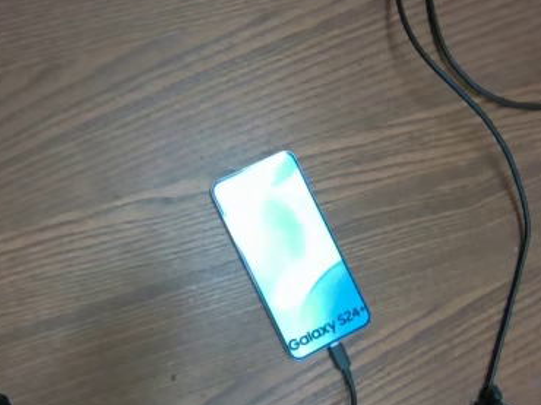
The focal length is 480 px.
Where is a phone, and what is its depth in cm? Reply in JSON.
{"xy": [265, 201], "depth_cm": 38.4}
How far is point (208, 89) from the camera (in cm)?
39.1
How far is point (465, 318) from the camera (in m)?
0.412
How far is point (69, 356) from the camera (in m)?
0.362
